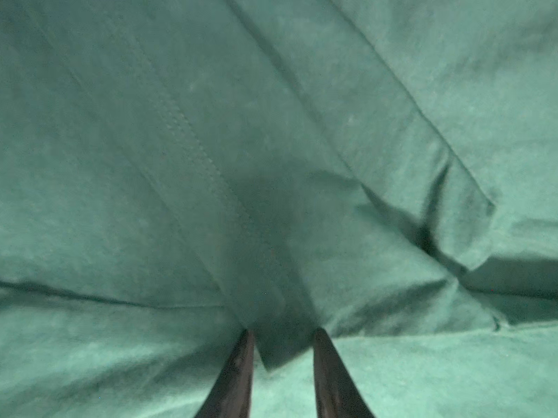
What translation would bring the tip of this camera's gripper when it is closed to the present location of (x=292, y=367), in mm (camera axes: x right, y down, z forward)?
(5, 11, 5)

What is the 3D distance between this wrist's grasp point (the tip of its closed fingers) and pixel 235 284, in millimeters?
29

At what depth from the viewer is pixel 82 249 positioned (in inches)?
3.41

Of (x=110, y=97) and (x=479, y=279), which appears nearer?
(x=110, y=97)

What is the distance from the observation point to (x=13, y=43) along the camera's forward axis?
0.077 m

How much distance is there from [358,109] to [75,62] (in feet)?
0.335

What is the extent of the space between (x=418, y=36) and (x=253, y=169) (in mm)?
81

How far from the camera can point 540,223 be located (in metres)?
0.100

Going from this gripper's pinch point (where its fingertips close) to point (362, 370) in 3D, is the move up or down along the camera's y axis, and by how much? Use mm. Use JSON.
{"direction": "down", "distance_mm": 18}

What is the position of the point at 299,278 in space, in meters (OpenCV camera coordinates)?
(0.008, 0.026, 0.095)

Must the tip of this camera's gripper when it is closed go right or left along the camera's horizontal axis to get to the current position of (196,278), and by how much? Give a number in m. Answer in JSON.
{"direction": "left", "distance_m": 0.034}

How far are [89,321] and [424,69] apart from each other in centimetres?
15.7

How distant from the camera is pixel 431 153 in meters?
0.095

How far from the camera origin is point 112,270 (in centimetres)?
8.9

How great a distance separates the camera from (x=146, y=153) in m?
0.087

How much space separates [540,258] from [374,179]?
0.088 metres

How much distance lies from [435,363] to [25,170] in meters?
0.183

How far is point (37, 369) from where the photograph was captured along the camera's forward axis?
0.086m

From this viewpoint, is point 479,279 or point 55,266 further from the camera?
point 479,279

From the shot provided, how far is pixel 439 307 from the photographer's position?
97 millimetres

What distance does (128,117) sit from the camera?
0.085 metres

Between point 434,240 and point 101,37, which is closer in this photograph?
point 101,37

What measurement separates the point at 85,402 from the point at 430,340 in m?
0.142

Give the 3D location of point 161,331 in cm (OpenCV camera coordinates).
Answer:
(-4.6, 4.5, 9.3)

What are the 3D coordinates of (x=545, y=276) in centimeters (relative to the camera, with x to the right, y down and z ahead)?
(12.7, 3.0, 10.9)
